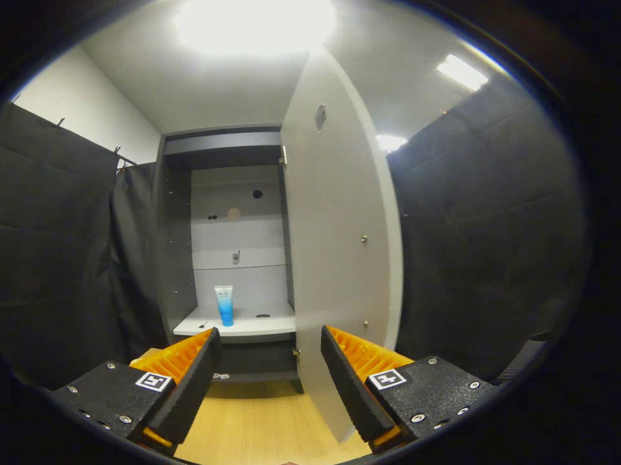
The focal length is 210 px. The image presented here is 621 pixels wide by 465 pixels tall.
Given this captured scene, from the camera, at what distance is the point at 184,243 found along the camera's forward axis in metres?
0.62

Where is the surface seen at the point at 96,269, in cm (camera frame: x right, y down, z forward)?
(-107.7, 20.9, 64.4)

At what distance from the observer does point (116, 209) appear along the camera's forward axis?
2.684 ft

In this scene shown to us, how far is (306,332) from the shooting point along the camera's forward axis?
0.45 meters

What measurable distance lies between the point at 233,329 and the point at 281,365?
0.23 metres

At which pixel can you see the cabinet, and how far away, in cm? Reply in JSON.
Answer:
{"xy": [178, 258], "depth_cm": 56.4}

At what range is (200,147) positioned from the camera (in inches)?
20.15

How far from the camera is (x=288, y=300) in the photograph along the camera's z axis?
748mm

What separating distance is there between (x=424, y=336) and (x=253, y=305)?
0.98 m

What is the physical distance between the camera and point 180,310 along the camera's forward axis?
50.0 centimetres

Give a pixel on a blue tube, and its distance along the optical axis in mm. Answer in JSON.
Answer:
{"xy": [224, 305], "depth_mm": 499}

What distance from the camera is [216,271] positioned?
71.8 cm

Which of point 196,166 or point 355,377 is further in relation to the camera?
point 196,166

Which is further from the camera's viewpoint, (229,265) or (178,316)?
(229,265)

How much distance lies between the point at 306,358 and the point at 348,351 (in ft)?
1.47

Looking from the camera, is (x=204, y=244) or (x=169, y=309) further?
(x=204, y=244)

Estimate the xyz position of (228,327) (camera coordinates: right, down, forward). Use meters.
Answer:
(-0.216, 0.300, 0.497)

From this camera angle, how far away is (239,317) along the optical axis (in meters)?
0.57

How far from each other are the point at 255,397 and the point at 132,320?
895 mm
